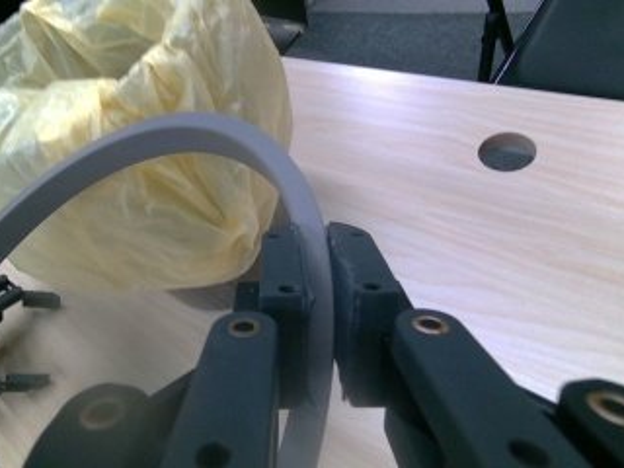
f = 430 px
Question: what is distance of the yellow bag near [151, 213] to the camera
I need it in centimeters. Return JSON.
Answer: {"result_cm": 22.8}

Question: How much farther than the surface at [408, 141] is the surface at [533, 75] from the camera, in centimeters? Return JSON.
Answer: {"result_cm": 31.7}

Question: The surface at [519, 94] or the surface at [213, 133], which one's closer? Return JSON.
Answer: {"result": "surface at [213, 133]"}

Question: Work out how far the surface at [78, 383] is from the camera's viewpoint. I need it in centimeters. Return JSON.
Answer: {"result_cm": 42.0}

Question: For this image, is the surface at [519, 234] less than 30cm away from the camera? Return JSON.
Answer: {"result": false}

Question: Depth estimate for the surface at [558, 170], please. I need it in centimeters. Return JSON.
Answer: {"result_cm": 39.8}

